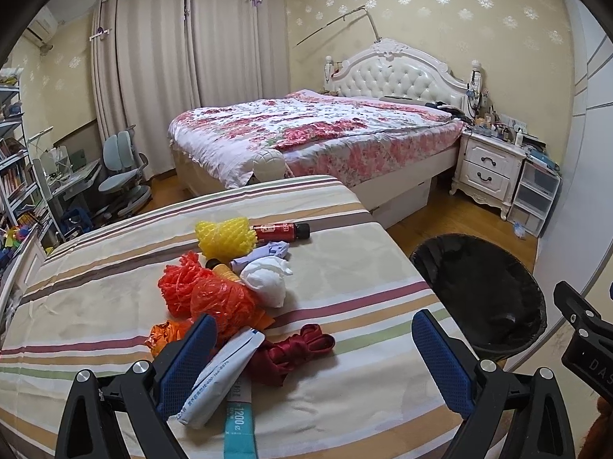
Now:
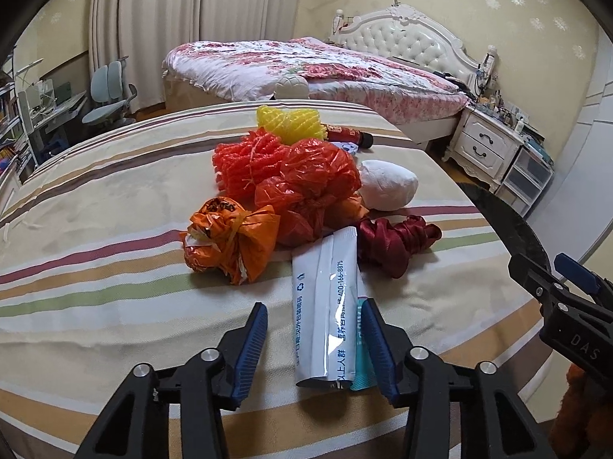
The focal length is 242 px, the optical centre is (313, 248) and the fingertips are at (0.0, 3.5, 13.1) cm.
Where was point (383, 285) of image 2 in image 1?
[270, 391]
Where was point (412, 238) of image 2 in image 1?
[295, 353]
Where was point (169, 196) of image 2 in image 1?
[139, 305]
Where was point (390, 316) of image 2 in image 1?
[270, 418]
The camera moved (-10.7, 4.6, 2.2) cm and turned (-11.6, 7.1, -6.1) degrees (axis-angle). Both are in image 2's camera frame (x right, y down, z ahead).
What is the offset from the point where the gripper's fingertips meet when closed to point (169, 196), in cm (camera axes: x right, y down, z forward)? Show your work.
Match in image 1: (139, 305)
Lens distortion: too large to triangulate
Depth ≈ 18.0 cm
Right of the camera ≈ -12.5 cm
Down from the camera ≈ -4.5 cm
Offset = (right, down, depth) − fingertips = (-12.5, -4.5, 18.0) − (0.0, 3.5, 13.1) = (-12.5, -8.0, 4.9) cm
Between the fingers? no
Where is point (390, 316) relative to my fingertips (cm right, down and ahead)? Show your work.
Match in image 1: (270, 418)
Lens distortion: too large to triangulate
Depth ≈ 13.6 cm
Right of the camera ≈ 4.6 cm
Down from the camera ≈ 4.1 cm
Offset = (right, down, depth) − fingertips = (4.6, 4.1, 13.6) − (0.0, 3.5, 13.1) = (4.6, 0.6, 0.5) cm
Between the fingers? maybe
